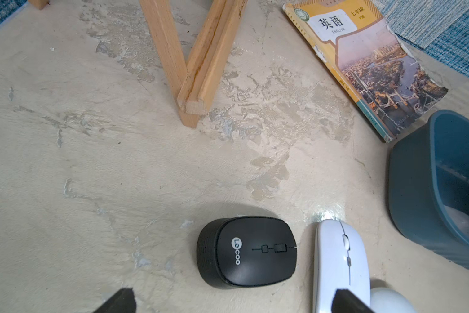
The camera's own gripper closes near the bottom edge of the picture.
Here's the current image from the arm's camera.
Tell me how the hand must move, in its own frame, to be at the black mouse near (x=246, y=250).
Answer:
The fingertips will meet the black mouse near (x=246, y=250) after a gripper-frame move of 0.3 inches right, 1.6 inches down and 2.7 inches forward.
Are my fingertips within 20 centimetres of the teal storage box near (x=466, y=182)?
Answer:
no
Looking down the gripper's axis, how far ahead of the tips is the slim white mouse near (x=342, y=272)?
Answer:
Around 3.0 inches to go.
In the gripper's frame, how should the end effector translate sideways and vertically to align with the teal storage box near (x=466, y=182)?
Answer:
To line the gripper up with the teal storage box near (x=466, y=182) in its own frame, it should move 13.6 inches right and 2.2 inches down.
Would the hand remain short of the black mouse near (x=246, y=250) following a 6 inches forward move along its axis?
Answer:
no
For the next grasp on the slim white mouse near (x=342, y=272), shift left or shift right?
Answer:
I'm going with right.
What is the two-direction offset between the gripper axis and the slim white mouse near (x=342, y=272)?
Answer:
Move the gripper 3.9 inches right and 2.9 inches down.
